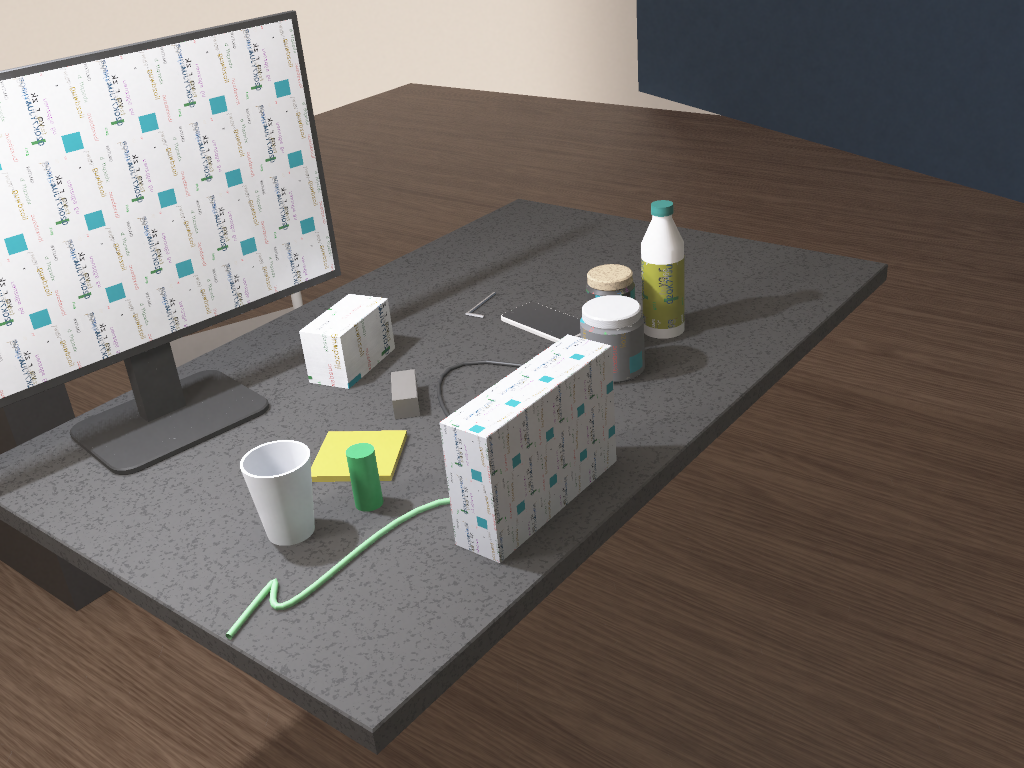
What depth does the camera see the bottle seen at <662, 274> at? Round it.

approx. 1.4 m

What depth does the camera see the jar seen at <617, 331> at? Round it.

approx. 1.3 m

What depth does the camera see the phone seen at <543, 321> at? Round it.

approx. 1.5 m

